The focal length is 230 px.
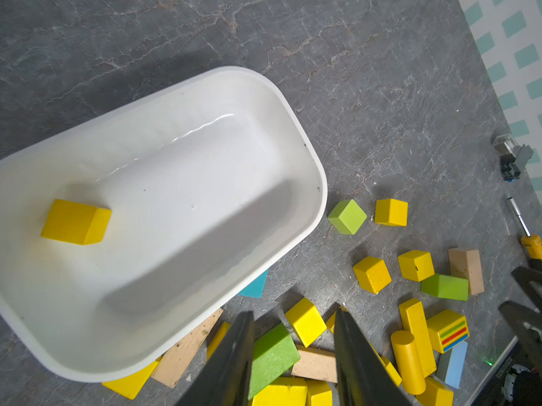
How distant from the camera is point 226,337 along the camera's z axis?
80mm

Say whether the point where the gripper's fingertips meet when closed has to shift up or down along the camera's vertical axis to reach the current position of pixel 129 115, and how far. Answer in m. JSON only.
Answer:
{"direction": "up", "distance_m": 0.112}

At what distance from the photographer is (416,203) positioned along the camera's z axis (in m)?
0.33

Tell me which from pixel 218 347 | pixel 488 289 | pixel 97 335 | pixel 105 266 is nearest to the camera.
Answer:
pixel 218 347

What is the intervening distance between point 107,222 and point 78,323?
0.08 meters

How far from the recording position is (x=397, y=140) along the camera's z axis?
0.33 m

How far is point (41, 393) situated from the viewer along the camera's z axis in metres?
0.21

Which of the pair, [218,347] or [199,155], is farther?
[199,155]

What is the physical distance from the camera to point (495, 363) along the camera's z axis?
0.34 meters

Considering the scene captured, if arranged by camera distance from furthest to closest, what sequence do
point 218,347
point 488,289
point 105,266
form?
point 488,289
point 105,266
point 218,347

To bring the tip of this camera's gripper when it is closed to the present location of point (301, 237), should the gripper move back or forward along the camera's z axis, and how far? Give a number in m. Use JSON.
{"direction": "forward", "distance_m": 0.111}

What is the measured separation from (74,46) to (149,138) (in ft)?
0.39

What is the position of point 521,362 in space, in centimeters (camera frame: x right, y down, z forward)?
(41.1, 24.6, 33.9)

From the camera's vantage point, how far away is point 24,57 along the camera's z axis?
0.23 m

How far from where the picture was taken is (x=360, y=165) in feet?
1.01

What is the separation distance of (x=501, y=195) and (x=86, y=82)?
0.63m

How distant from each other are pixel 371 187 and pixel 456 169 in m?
0.18

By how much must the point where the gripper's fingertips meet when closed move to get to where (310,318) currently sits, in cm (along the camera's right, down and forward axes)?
(3.5, 7.1, 15.4)

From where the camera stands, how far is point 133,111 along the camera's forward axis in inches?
7.32

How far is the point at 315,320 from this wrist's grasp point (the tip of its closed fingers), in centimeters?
17.7

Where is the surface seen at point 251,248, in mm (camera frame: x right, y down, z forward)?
(-20, 47, 257)

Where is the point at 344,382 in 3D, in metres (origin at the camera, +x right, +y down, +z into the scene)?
(0.026, 0.059, 0.079)

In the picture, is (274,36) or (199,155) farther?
(274,36)

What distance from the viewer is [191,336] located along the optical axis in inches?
9.07

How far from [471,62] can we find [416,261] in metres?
0.39

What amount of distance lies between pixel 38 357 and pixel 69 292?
0.167 ft

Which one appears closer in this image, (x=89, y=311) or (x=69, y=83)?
(x=89, y=311)
